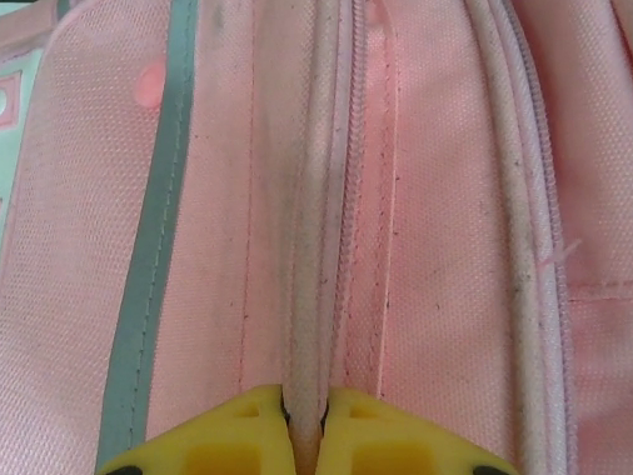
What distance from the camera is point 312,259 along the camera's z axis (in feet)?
0.282

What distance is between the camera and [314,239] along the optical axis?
0.087 m

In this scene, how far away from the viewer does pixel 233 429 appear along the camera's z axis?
7.3cm

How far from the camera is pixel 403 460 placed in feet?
0.231

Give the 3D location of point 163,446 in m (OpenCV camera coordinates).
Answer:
(-0.021, 0.029, 0.068)

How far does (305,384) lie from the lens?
0.082m

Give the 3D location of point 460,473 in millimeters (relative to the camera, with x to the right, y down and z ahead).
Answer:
(18, 30, 64)

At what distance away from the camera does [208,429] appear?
0.240ft

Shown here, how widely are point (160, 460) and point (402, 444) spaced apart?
3.4 centimetres

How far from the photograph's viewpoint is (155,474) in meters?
0.061

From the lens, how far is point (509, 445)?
0.095 m

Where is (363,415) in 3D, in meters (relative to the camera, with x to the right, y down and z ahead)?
(0.007, 0.028, 0.078)

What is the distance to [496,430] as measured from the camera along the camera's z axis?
0.096m
